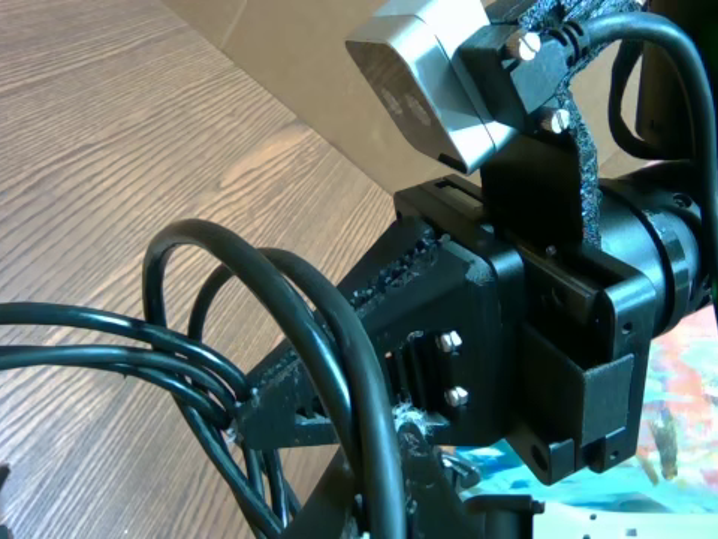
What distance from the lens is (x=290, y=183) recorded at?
0.701m

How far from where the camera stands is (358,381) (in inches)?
3.13

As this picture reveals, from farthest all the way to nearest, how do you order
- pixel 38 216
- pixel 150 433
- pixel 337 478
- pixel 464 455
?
pixel 464 455 > pixel 38 216 > pixel 150 433 > pixel 337 478

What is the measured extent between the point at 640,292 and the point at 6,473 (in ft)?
1.341

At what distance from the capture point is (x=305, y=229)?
667mm

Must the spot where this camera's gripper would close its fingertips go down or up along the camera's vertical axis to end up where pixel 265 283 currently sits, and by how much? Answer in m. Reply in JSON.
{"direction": "up", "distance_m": 0.031}

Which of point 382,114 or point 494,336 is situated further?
point 382,114

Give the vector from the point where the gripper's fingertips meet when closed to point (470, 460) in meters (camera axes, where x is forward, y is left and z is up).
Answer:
(0.471, -0.126, -0.192)

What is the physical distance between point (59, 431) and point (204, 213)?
0.913 ft

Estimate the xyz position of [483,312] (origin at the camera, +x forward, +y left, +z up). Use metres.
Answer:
(0.128, -0.033, -0.011)

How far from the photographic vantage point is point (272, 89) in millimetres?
796

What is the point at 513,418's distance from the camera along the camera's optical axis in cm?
14.2

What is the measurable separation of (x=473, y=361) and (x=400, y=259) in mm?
36

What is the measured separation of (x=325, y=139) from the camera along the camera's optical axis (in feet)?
2.686

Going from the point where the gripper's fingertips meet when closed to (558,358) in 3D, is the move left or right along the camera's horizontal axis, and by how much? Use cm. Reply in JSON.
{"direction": "right", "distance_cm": 4.6}

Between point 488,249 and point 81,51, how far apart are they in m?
0.656

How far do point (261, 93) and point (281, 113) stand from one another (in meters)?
0.044

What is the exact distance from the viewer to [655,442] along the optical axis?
1.019 metres

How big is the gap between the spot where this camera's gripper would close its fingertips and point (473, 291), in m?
0.048

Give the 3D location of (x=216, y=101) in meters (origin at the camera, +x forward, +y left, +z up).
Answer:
(0.707, 0.203, 0.240)

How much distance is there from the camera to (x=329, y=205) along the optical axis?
0.727 metres

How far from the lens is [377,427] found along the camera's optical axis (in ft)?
0.245

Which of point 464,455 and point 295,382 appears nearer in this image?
point 295,382

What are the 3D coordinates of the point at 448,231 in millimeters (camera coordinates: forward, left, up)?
(147, -27, 12)

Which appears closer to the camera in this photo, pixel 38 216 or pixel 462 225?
pixel 462 225

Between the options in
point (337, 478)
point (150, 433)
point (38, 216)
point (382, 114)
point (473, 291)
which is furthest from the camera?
point (382, 114)

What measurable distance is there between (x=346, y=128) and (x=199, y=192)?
0.301 meters
